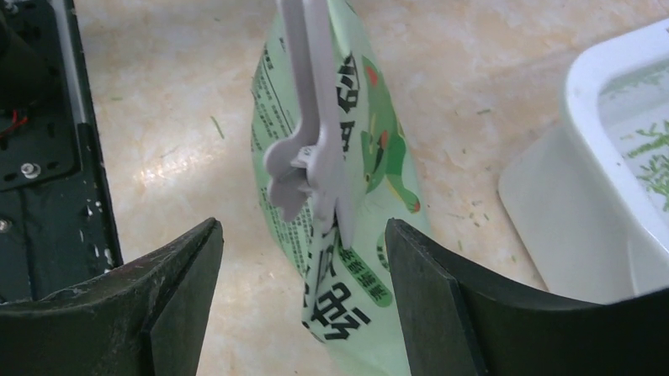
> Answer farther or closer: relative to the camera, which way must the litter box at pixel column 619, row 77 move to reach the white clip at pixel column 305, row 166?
closer
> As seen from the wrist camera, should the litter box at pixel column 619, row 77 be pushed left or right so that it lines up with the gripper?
left
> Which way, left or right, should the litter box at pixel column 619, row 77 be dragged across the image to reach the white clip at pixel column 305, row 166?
left
